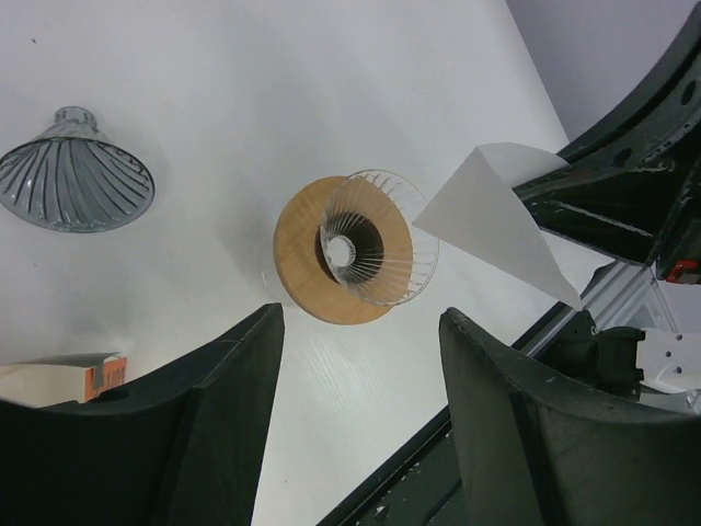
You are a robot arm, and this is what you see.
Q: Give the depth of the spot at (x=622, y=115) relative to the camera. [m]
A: 0.178
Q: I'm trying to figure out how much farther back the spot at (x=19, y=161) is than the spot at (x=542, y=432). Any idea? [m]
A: 0.299
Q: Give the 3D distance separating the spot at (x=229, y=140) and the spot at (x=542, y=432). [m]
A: 0.451
